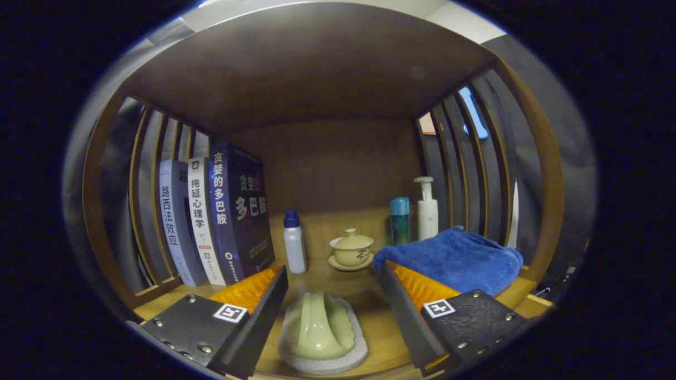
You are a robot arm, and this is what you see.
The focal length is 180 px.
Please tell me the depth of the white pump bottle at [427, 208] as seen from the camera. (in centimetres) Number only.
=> 34.3
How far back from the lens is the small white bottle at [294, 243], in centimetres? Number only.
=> 29.8
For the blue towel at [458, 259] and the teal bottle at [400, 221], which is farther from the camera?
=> teal bottle
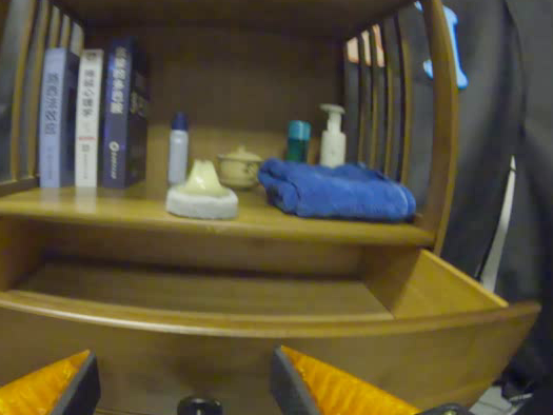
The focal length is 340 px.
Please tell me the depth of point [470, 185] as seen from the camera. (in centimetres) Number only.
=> 86.3
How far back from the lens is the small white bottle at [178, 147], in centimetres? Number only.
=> 54.9
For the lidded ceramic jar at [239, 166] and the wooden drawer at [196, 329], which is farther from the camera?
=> lidded ceramic jar
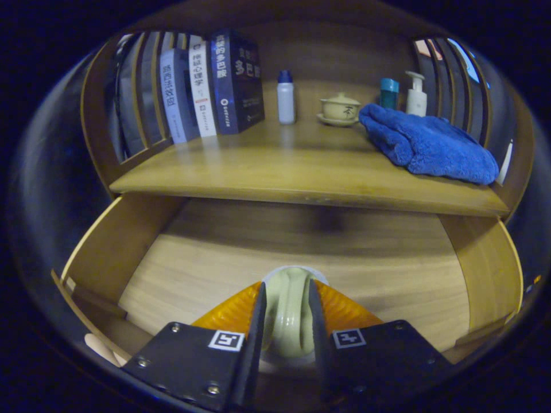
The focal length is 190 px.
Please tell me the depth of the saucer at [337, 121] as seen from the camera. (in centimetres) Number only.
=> 30.3
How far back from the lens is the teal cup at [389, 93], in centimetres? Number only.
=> 24.9
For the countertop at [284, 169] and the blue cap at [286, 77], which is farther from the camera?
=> blue cap
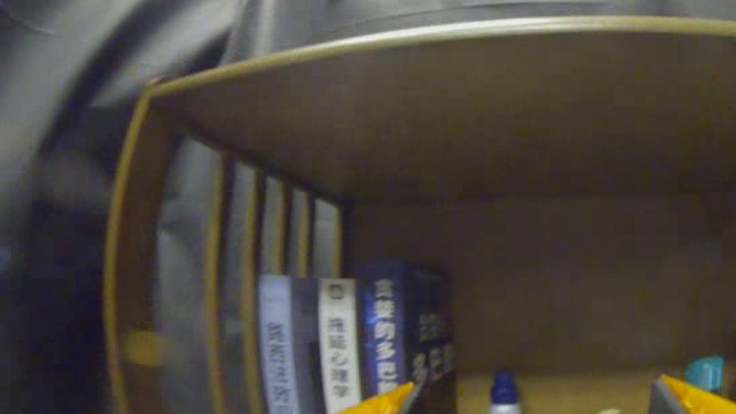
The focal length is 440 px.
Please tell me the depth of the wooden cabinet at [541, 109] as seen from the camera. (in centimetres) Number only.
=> 27.3
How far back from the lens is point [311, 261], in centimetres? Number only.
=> 50.0
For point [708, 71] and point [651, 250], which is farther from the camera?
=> point [651, 250]
